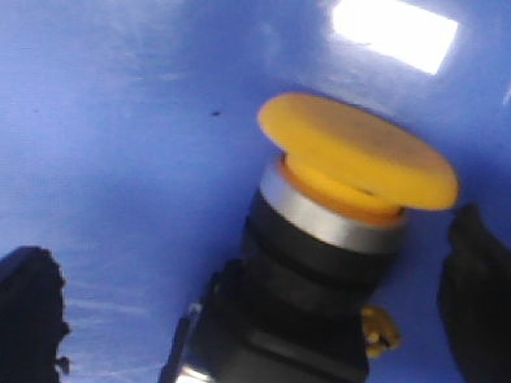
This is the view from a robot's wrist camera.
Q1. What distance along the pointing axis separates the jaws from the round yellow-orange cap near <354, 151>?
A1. 8 millimeters.

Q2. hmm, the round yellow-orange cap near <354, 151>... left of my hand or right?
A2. Right.

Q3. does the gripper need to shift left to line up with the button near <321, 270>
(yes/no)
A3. No.

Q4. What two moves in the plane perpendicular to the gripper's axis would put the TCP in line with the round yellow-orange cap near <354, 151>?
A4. Right: 19 millimeters, up: 30 millimeters.

